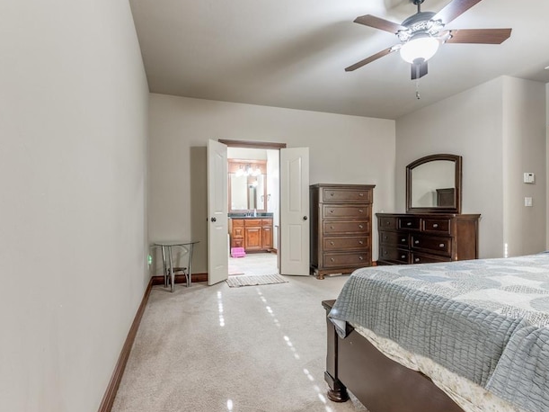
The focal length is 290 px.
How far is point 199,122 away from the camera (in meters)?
4.30

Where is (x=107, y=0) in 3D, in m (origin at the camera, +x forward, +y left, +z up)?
(1.56, 0.89, 1.09)

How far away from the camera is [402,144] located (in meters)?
5.16

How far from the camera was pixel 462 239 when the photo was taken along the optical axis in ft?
11.9

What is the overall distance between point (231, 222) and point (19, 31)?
6451 mm

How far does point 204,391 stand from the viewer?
5.45 feet

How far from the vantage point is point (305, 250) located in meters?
4.55

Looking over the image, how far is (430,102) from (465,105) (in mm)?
547

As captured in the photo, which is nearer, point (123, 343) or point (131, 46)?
point (123, 343)

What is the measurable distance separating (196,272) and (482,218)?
3.87 meters

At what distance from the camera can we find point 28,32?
0.72m

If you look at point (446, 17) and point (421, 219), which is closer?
point (446, 17)

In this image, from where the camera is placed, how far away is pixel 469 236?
12.1 ft

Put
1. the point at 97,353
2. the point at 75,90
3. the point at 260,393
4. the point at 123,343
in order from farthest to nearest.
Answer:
the point at 123,343
the point at 260,393
the point at 97,353
the point at 75,90

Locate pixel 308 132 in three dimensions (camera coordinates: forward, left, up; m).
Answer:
(4.88, -0.56, 1.21)

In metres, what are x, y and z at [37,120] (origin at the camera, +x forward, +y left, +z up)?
(0.77, 0.62, 0.22)

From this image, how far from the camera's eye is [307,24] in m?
2.51

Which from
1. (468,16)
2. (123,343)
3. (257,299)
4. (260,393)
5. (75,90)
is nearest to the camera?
(75,90)

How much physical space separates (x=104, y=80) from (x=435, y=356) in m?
1.91

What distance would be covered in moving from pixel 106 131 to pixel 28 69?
35.4 inches

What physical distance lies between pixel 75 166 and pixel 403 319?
136 cm

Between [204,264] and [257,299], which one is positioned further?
[204,264]

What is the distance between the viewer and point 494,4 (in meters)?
2.25
